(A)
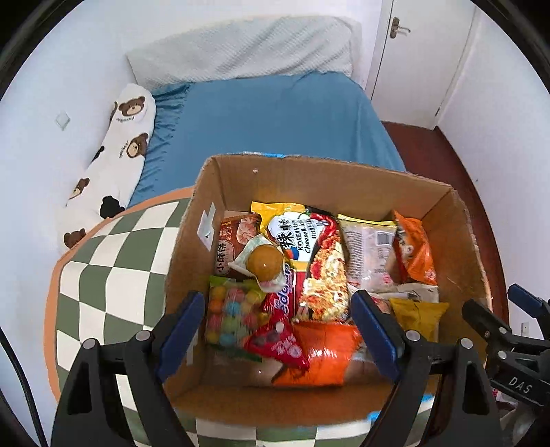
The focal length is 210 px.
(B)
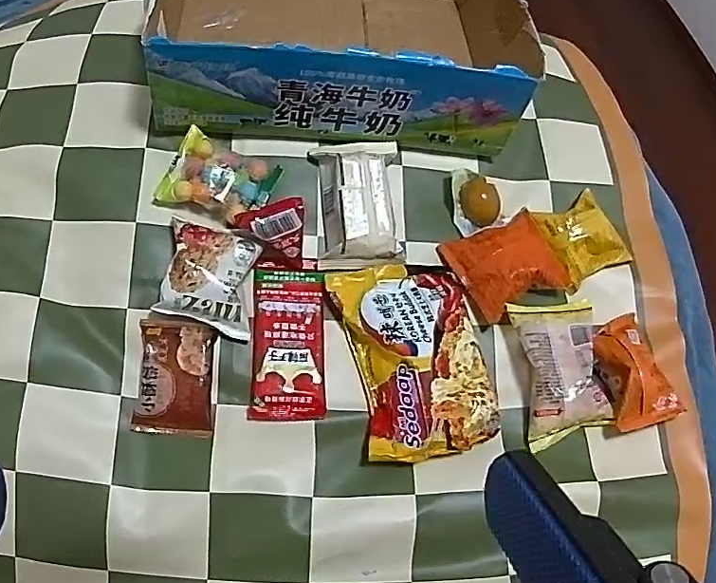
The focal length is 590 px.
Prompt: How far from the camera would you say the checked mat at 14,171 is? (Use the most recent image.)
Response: 16.8 inches

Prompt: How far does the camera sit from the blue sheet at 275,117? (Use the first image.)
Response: 34.8 inches

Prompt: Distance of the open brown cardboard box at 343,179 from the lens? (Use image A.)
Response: 9.2 inches

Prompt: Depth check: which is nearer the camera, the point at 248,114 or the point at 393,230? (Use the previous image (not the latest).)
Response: the point at 393,230

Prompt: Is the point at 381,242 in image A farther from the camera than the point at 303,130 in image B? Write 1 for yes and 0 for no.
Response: 0

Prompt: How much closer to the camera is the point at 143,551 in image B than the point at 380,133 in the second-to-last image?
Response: 18.1 inches

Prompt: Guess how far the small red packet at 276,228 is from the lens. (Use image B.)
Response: 17.6 inches

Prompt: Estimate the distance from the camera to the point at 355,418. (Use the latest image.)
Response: 16.7 inches

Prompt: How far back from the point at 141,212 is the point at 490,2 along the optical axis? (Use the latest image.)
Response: 3.8 inches

